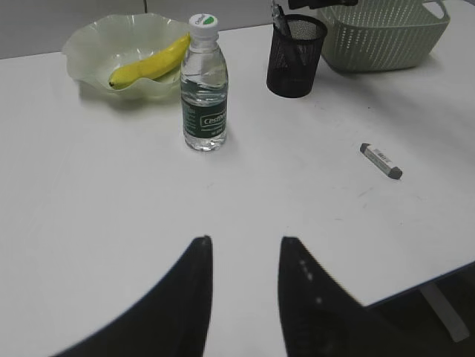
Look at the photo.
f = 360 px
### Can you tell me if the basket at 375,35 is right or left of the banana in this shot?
right

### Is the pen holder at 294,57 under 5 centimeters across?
nope

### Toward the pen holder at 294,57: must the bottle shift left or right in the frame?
right

